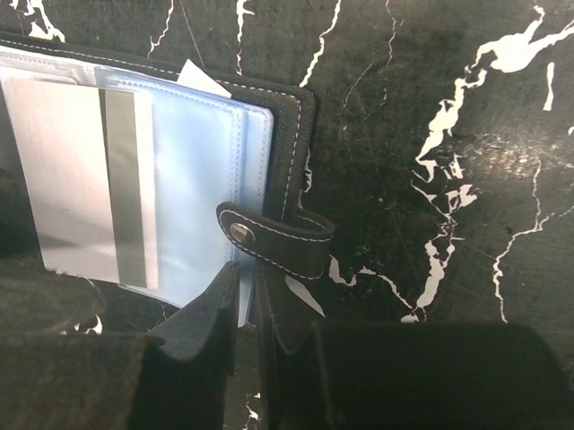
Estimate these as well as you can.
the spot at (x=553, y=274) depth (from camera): 11.9 centimetres
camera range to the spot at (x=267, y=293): 10.5 centimetres
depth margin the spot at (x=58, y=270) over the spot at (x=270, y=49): 5.2 centimetres
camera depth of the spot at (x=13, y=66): 14.3 centimetres
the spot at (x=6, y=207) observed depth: 15.2 centimetres
